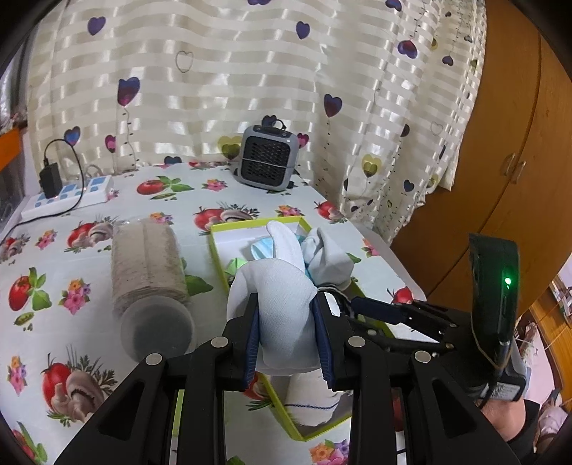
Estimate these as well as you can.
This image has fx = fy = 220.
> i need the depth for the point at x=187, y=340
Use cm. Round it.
15 centimeters
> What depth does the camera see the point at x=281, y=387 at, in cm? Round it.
18 centimeters
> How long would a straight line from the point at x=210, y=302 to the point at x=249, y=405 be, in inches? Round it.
5 inches
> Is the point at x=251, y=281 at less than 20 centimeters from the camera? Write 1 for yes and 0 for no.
1
